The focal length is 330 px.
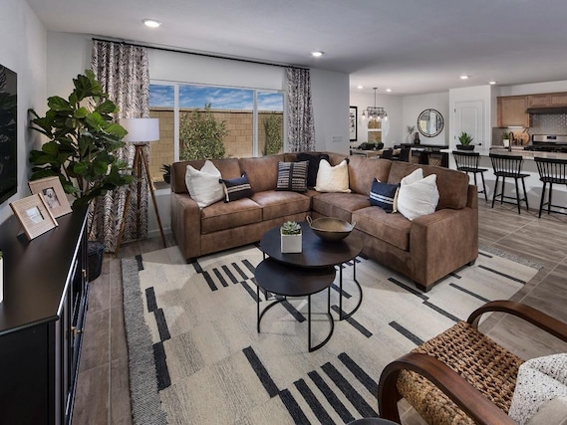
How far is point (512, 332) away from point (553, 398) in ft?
5.49

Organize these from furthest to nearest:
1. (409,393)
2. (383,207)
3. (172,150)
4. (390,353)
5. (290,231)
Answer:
(172,150) > (383,207) > (290,231) > (390,353) > (409,393)

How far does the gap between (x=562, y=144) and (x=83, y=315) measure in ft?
30.7

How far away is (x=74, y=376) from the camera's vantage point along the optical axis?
5.79 feet

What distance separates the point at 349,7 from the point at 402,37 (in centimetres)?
121

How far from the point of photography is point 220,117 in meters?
5.08

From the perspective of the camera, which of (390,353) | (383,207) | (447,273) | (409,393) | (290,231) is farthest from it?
(383,207)

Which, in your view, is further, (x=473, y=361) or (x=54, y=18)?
(x=54, y=18)

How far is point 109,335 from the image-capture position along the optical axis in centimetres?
235

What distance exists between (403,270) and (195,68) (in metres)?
3.83

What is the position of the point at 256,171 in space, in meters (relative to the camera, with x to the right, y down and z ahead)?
(-0.38, -0.58, 4.71)

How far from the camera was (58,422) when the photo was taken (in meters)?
1.24

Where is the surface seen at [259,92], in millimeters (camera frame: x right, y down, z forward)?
(-384, -1969, 5373)

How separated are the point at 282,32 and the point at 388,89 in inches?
225

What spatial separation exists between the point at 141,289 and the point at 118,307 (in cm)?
31

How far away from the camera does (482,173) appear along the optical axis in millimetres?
6181

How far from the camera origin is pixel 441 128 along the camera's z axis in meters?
9.39

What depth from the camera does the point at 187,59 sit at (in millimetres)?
4554

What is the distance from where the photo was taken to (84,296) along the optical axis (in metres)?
2.47

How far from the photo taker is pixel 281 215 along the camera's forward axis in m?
4.19

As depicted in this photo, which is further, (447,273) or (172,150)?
(172,150)

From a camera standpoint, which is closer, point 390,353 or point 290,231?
point 390,353

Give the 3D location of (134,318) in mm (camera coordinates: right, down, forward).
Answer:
(-1132, 810, 2535)
